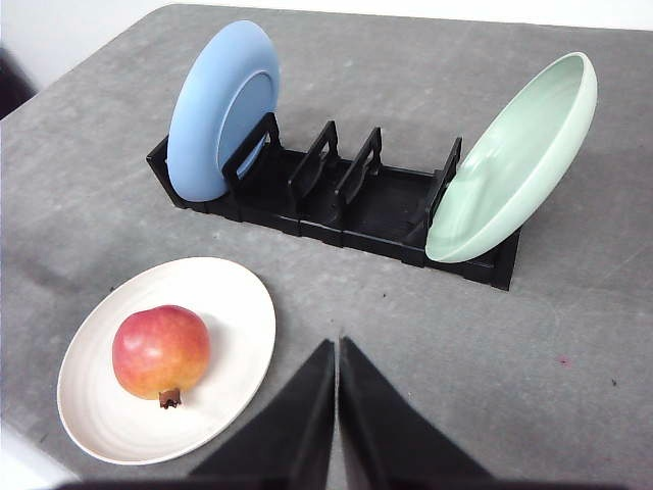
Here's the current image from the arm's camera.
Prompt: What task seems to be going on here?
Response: Placing dishes in a rack

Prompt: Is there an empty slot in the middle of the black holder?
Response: Yes, the middle slots are empty.

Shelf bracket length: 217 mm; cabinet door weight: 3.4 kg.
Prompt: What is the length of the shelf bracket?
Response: 217 mm

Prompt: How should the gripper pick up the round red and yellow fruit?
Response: Close gently around its sides so the skin isn't bruised.

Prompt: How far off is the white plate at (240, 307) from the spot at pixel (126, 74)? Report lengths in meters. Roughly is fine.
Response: 0.60 m

